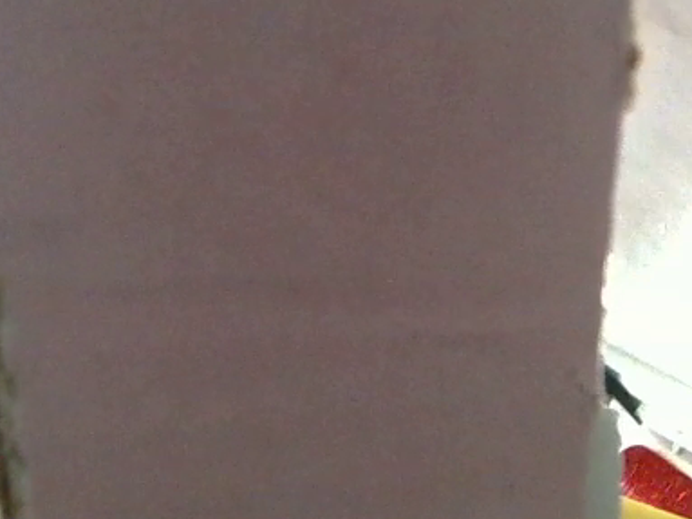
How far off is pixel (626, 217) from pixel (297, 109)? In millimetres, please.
215
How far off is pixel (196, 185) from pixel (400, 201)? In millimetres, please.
14
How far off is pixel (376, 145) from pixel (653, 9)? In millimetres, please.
121
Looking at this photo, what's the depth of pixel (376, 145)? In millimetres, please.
48
